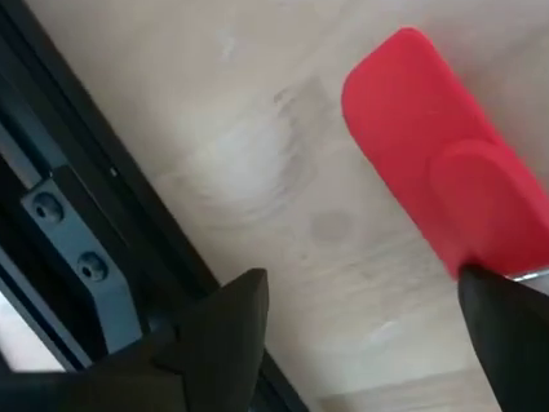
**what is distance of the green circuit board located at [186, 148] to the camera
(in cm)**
not in view

**Please estimate the real-world length of the red-headed spatula located at [460, 190], taking its longest visible dimension. (in cm)**
about 6.6 centimeters

